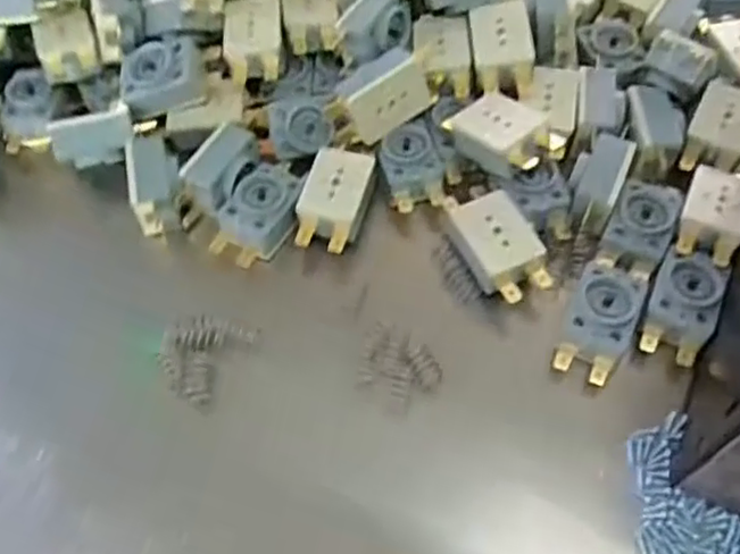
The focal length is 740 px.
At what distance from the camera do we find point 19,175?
0.382 m

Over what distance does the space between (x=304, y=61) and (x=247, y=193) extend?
83mm

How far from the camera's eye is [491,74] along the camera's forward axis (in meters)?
0.344

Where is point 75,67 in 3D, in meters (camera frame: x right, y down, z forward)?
(-0.143, -0.102, 0.359)

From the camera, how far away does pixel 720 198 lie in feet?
1.040

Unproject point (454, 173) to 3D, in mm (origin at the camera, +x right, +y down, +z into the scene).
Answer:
(39, -49, 346)

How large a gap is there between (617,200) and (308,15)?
17.4 centimetres

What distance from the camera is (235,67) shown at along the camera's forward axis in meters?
0.351

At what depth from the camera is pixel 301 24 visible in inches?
14.31

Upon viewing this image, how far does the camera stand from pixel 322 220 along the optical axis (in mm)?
326

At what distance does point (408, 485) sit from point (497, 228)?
0.200 m

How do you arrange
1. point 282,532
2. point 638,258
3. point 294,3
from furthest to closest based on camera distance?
point 282,532 → point 294,3 → point 638,258

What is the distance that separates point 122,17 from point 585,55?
0.756 feet

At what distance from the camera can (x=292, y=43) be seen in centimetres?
36.2

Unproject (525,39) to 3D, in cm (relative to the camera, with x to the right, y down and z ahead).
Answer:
(7.2, -11.0, 34.2)

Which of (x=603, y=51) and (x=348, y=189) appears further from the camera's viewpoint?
(x=603, y=51)

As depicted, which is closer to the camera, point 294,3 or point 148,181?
point 148,181

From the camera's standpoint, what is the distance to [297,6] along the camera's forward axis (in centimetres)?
36.8

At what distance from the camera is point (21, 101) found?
36.6 cm

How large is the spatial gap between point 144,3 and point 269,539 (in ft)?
1.004

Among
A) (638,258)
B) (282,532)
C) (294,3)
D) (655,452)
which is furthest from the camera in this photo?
(282,532)

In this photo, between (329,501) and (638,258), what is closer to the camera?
(638,258)

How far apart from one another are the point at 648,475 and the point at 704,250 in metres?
0.098
